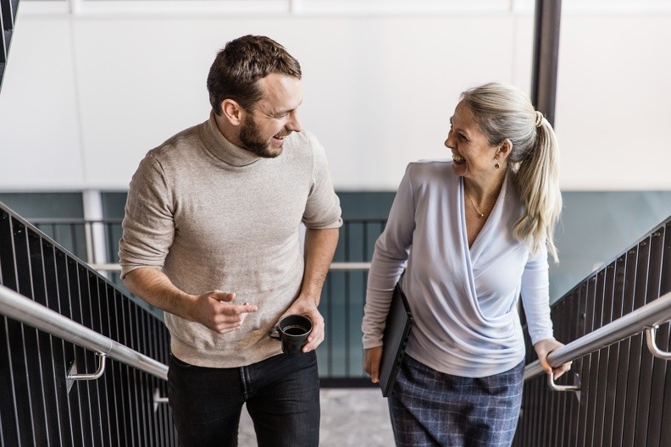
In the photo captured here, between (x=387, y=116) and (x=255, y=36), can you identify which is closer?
(x=255, y=36)

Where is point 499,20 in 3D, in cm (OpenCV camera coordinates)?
(94, -116, 392)

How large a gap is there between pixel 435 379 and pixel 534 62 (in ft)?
7.47

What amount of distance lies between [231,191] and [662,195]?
150 inches

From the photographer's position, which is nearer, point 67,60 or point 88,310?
point 88,310

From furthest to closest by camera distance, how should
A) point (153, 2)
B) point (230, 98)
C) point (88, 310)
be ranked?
1. point (153, 2)
2. point (88, 310)
3. point (230, 98)

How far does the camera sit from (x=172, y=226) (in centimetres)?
176

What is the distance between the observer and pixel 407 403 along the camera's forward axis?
1.93 m

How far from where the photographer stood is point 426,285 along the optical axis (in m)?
1.83

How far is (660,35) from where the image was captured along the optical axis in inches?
156

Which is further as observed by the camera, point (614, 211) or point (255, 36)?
point (614, 211)

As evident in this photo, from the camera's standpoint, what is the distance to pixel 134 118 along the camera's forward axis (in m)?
4.14

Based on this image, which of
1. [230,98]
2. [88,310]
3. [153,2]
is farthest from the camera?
[153,2]

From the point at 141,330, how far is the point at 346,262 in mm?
1961

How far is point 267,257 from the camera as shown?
1846mm

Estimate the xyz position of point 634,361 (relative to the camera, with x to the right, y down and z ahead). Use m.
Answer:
(0.82, 0.38, 1.89)

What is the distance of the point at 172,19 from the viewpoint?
13.1 feet

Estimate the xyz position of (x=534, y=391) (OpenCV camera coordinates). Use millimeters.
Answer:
(879, 744, 3039)

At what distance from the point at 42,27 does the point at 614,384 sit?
11.8 feet

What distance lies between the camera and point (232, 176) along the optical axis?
176 cm

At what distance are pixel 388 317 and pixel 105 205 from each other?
10.5ft

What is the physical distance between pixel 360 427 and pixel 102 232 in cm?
221

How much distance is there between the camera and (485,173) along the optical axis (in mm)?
1768
